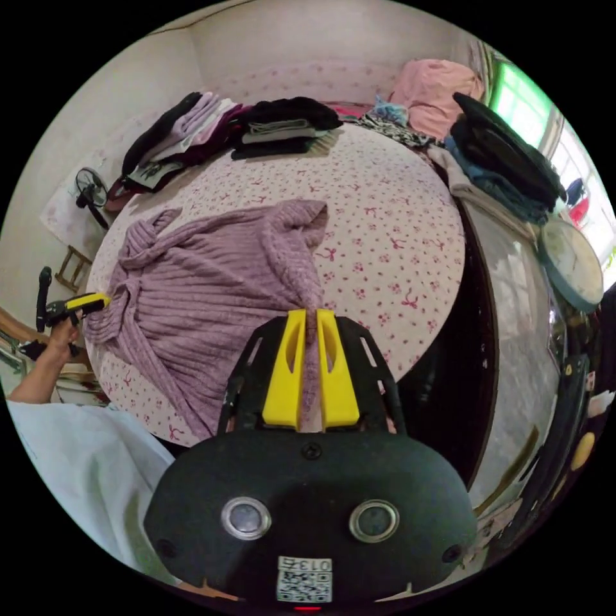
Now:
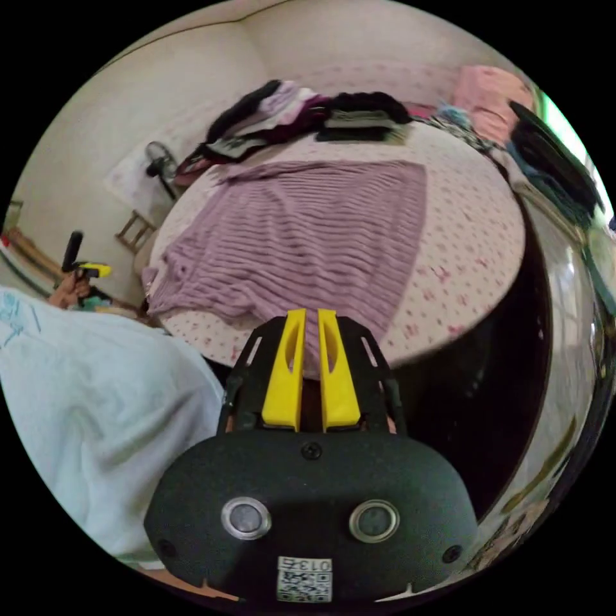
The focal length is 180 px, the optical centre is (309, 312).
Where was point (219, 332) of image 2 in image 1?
[156, 409]
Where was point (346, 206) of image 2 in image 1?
[253, 250]
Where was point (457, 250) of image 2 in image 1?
[382, 288]
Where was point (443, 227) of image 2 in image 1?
[366, 259]
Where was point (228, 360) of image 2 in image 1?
[171, 436]
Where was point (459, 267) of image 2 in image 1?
[384, 310]
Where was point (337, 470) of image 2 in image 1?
on the gripper
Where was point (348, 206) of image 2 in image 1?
[256, 250]
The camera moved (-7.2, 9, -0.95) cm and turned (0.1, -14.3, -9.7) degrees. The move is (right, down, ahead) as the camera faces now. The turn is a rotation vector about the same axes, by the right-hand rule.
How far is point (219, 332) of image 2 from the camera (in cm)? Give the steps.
In image 1: (156, 409)
Lens distortion: too large to triangulate
Depth by eye ≈ 28.4 cm
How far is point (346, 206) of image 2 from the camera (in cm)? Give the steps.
In image 1: (253, 250)
Lens distortion: too large to triangulate
Depth by eye ≈ 30.5 cm
